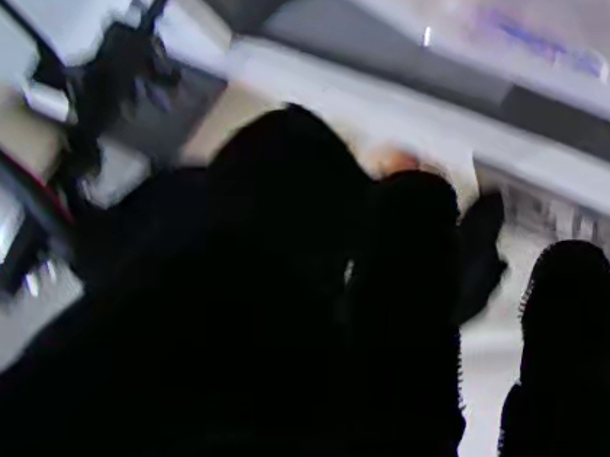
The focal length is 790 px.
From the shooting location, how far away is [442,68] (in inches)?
28.39

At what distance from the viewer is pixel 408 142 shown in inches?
28.39

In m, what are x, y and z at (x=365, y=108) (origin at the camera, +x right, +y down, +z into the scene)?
(0.060, -0.117, 0.773)

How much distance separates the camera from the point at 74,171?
1.067 ft

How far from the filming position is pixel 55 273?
1.084 ft

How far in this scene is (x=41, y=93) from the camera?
1.082ft

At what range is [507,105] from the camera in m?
0.67

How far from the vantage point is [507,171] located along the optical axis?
0.64 meters

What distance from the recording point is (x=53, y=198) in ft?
1.04

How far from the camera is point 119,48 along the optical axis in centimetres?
33.3
